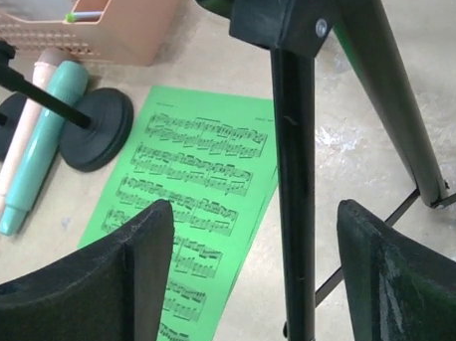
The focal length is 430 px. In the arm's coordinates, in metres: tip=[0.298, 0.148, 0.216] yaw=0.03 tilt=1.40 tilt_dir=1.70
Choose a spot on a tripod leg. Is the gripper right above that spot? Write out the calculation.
Tripod leg: pixel (364, 33)
Where the gripper would land: (398, 299)
Offset right in the image ≈ 0.048 m, after correcting for the viewing angle (in raw pixels, the point is left of the landing spot)
Offset up in the image ≈ 0.052 m
Image right, in the arm's axes = (cos(yaw), sin(yaw)) = (cos(0.03), sin(0.03)) = (1.000, 0.030)
Image up, in the arm's axes = (-sin(yaw), cos(yaw)) = (-0.030, 1.000)
Move = offset right · image right + offset up · image up = 0.048 · (1.000, 0.030) + 0.052 · (-0.030, 1.000) = (0.046, 0.053) m
New position = tip + move = (0.298, 0.148) + (0.046, 0.053) = (0.344, 0.201) m
Length of the move = √(0.046² + 0.053²) = 0.070 m
Lined up (within 0.02 m)? 0.070 ≥ 0.02, so no
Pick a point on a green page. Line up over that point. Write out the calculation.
Green page: pixel (197, 156)
Where the gripper would land: (398, 299)
Offset right in the image ≈ -0.181 m
Offset up in the image ≈ 0.159 m
Image right, in the arm's axes = (cos(yaw), sin(yaw)) = (cos(0.03), sin(0.03)) = (1.000, 0.030)
Image up, in the arm's axes = (-sin(yaw), cos(yaw)) = (-0.030, 1.000)
Move = offset right · image right + offset up · image up = -0.181 · (1.000, 0.030) + 0.159 · (-0.030, 1.000) = (-0.186, 0.154) m
New position = tip + move = (0.298, 0.148) + (-0.186, 0.154) = (0.112, 0.302) m
Length of the move = √((-0.186)² + 0.154²) = 0.241 m
Already lined up (within 0.02 m)? 0.241 ≥ 0.02, so no
